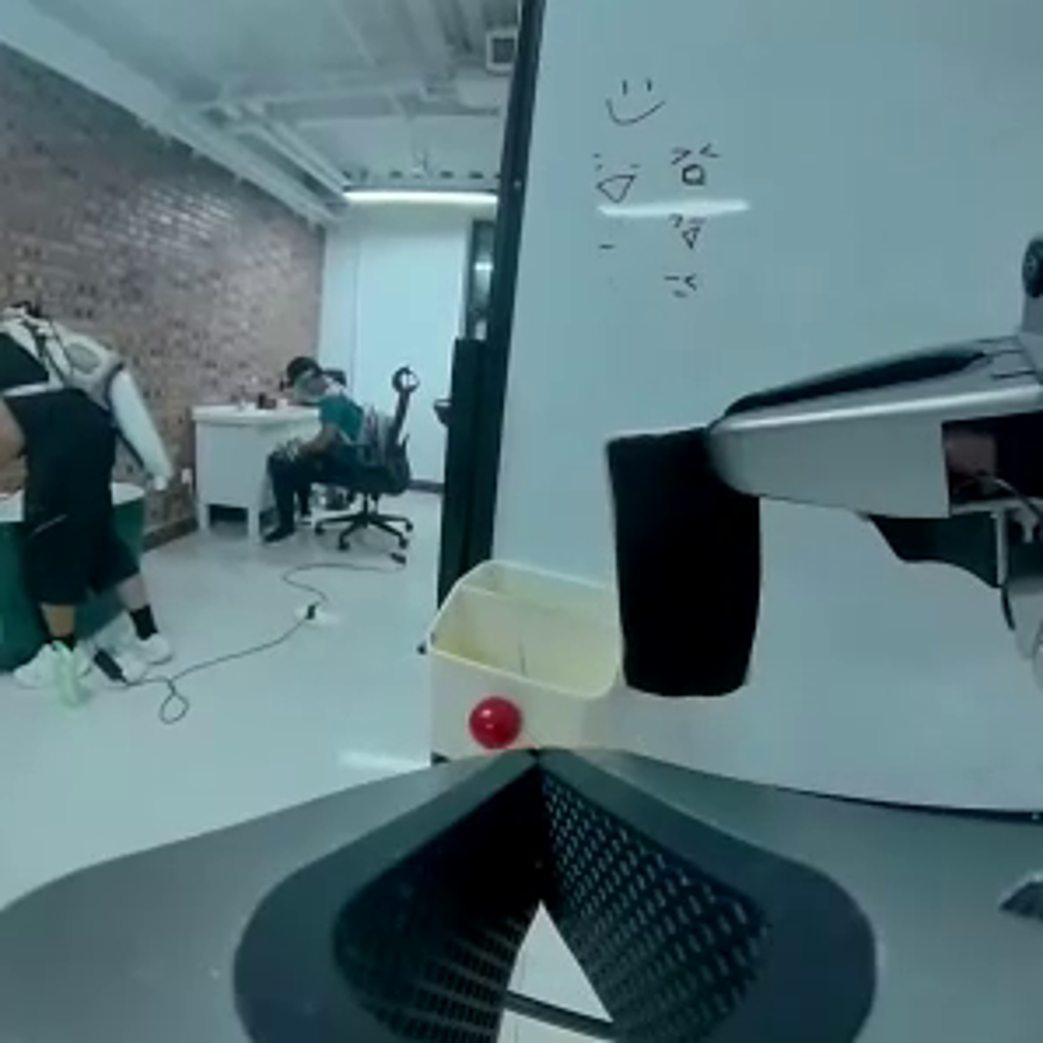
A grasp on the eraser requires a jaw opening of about 52 millimeters.
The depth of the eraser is 185 millimeters.
